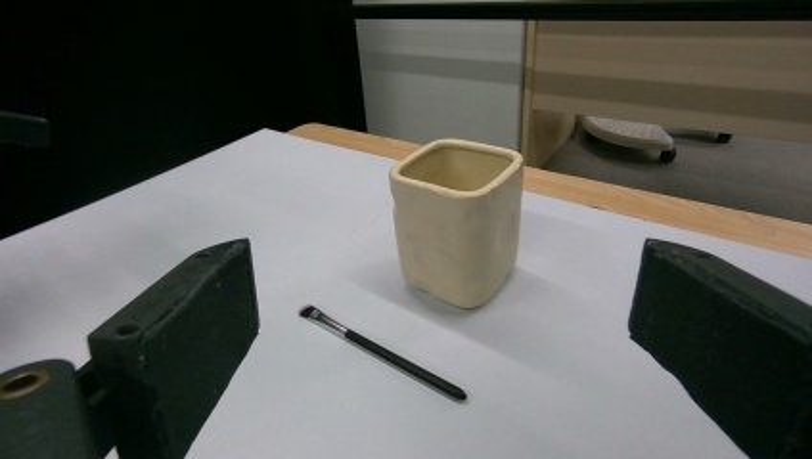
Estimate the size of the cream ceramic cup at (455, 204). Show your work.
Physical size ≈ 13.2 cm
Edge pixels: (455, 140), (455, 305)
Apparent size = 305 - 140 = 165 px
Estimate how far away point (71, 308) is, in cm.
36.9
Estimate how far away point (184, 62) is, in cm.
122.3
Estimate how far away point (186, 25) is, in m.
1.203
